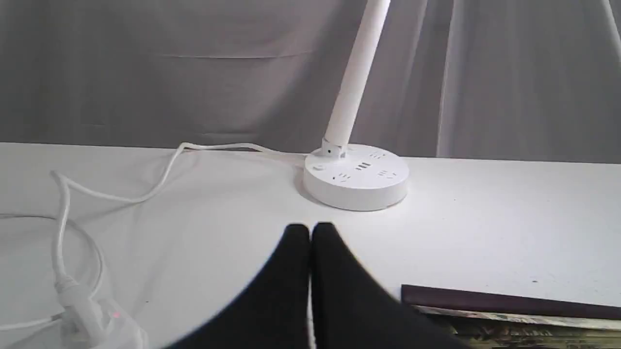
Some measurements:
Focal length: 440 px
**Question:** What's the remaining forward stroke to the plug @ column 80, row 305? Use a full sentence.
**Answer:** The forward distance from the fingertips along the approach axis to the plug @ column 80, row 305 is 6.2 inches.

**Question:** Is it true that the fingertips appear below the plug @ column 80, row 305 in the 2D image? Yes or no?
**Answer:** No.

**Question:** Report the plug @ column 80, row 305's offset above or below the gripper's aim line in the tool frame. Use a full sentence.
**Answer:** In the gripper frame, the vertical correction needed to align with the plug @ column 80, row 305 is 5.7 inches down.

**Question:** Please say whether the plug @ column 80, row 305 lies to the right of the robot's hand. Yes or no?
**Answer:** no

